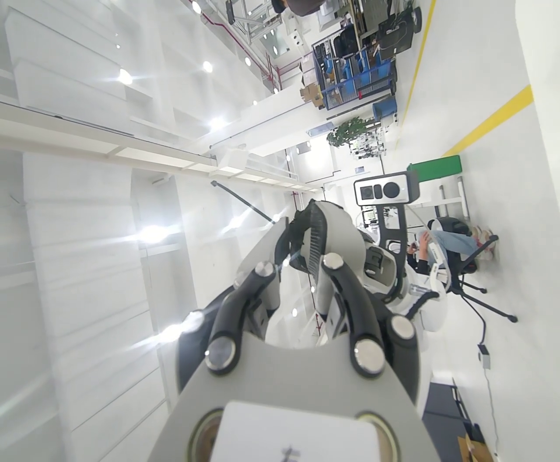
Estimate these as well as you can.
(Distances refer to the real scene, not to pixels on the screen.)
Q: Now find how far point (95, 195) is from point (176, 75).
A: approximately 3.03 m
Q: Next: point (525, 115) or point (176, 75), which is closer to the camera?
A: point (525, 115)
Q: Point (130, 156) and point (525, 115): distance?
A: approximately 5.24 m
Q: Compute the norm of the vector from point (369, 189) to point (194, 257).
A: approximately 4.77 m
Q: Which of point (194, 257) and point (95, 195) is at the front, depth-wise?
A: point (95, 195)
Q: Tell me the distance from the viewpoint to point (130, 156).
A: approximately 3.71 m
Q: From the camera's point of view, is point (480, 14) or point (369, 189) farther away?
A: point (480, 14)
